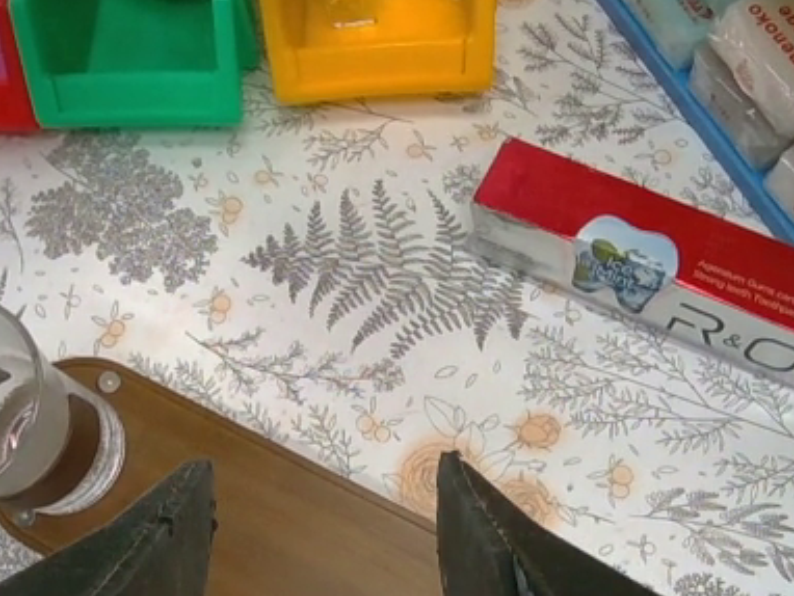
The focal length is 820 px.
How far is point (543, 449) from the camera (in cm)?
40.7
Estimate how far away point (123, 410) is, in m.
0.415
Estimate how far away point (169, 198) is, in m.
0.475
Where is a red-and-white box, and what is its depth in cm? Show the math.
Position in the image: (784, 312)
Opposite edges: (647, 325), (693, 207)
Size in the image = sqrt((693 - 647)^2 + (325 - 207)^2) = 127 px
Actual size: about 6.0 cm
Depth = focal length * actual size / size in the image = 820 * 6.0 / 127 = 38.7 cm
